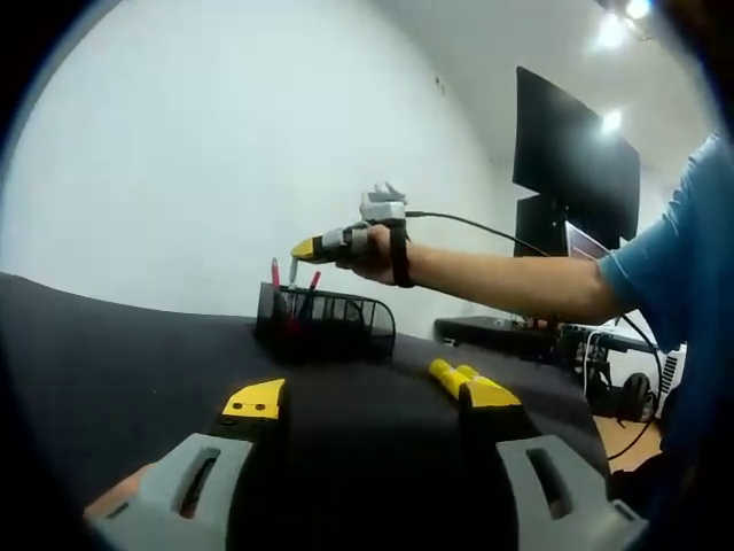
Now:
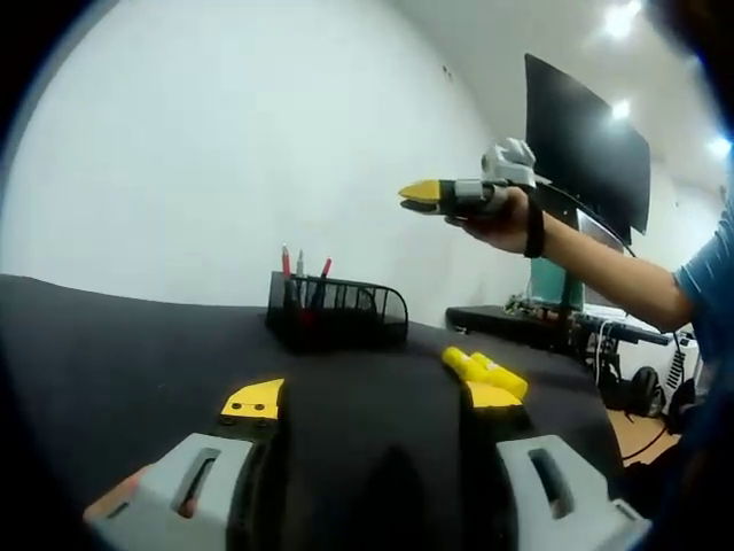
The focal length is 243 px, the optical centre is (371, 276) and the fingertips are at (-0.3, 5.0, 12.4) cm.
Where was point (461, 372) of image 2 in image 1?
[447, 383]
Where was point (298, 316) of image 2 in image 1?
[287, 326]
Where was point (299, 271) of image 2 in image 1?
[290, 282]
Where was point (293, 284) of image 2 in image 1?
[281, 295]
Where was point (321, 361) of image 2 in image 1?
[310, 371]
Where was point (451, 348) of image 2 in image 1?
[437, 360]
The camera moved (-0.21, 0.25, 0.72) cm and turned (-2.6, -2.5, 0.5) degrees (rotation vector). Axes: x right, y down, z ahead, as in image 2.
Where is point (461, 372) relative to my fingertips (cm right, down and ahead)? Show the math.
Same point in image 1: (447, 383)
Lens distortion: small
Without the rotation = (447, 383) rotated by (2.6, 2.5, -0.5) degrees = (458, 371)
Disparity in x = 458 − 461 = -3 px, too small to triangulate
Estimated depth ≈ 27.9 cm
Right of the camera ≈ 11.5 cm
Down from the camera ≈ 12.3 cm
Offset = (right, down, depth) − fingertips = (11.5, 12.3, 27.9) − (-0.3, 5.0, 12.4) = (11.8, 7.3, 15.5) cm
Between the fingers? no
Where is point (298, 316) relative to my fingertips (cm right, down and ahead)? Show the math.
Same point in image 1: (287, 326)
Lens distortion: small
Without the rotation = (287, 326) rotated by (2.6, 2.5, -0.5) degrees = (300, 315)
Disparity in x = 300 − 298 = 2 px, too small to triangulate
Estimated depth ≈ 34.9 cm
Right of the camera ≈ -10.9 cm
Down from the camera ≈ 6.0 cm
Offset = (right, down, depth) − fingertips = (-10.9, 6.0, 34.9) − (-0.3, 5.0, 12.4) = (-10.6, 1.0, 22.5) cm
Between the fingers? no
